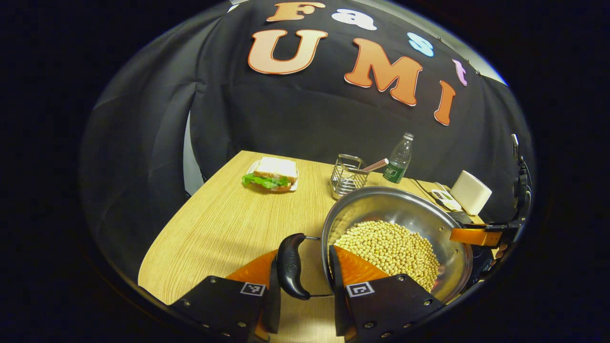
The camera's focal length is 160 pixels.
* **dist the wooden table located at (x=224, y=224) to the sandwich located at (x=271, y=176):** 15.8 centimeters
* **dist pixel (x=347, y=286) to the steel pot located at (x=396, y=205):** 22.4 centimeters
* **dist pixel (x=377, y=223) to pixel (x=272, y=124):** 56.2 centimeters
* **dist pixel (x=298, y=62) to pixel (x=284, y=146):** 41.9 centimeters
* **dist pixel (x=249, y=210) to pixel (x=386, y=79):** 71.1 centimeters
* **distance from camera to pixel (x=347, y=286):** 6.6 centimeters
